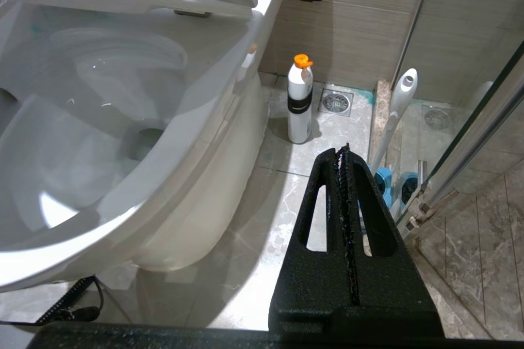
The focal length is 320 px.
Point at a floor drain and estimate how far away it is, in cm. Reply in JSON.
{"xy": [335, 102], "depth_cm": 99.1}
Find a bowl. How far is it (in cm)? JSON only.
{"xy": [92, 121], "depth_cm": 58.0}
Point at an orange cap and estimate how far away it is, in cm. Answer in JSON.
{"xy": [301, 61], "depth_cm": 68.0}
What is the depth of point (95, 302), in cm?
66.3
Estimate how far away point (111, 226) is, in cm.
33.8
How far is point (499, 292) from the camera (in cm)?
68.4
